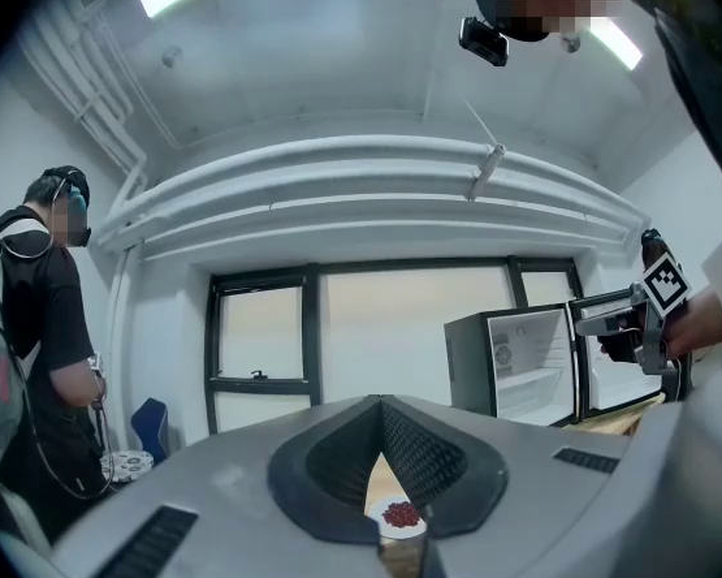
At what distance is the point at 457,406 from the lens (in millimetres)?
712

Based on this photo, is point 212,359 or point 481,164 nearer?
point 481,164

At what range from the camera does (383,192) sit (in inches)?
41.49

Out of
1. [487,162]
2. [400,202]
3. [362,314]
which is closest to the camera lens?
[487,162]

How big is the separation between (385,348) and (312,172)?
1179mm

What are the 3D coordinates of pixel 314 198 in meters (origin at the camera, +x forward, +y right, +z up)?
(1.141, -0.288, 0.552)

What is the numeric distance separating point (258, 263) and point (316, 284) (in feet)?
1.577

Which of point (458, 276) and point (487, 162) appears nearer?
point (487, 162)

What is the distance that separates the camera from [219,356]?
4.439ft

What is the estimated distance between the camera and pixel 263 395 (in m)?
1.237

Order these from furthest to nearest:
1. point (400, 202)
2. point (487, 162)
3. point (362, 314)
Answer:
point (362, 314) → point (400, 202) → point (487, 162)

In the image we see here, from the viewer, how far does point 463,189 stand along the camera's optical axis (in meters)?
1.023

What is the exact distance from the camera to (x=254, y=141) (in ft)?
4.847

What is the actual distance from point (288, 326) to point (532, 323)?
148.3 cm

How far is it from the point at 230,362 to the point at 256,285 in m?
0.637

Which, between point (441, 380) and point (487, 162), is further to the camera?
point (441, 380)

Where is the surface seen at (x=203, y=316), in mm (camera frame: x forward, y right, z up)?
(1354, -1264, -209)

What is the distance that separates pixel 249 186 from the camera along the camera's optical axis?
0.967 m

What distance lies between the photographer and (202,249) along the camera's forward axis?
1.283 metres

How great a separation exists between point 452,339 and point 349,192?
0.928 metres

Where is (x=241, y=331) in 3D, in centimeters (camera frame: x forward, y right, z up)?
(140.0, -93.6, -32.0)

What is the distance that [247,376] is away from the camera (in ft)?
4.274

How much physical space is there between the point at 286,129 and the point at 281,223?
1.080 meters
